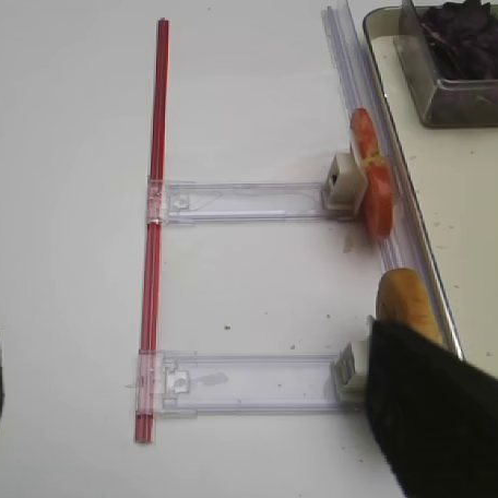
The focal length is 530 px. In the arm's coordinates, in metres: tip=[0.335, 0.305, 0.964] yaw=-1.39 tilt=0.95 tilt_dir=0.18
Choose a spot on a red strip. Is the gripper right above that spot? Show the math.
Red strip: pixel (152, 264)
Going straight down, the gripper lands at: (181, 496)
Error right in the picture ≈ -0.019 m
Error up in the picture ≈ 0.147 m
Picture right, in the arm's axes = (cos(yaw), sin(yaw)) = (cos(-1.39), sin(-1.39)) = (0.180, -0.984)
Picture up, in the arm's axes = (-sin(yaw), cos(yaw)) = (0.984, 0.180)
Move = error right × picture right + error up × picture up = -0.019 × (0.180, -0.984) + 0.147 × (0.984, 0.180) = (0.141, 0.045) m
Target = tip + move = (0.335, 0.305) + (0.141, 0.045) = (0.476, 0.350) m
Distance to move = √(0.141² + 0.045²) = 0.148 m
Lined up (within 0.02 m)? 0.148 ≥ 0.02, so no
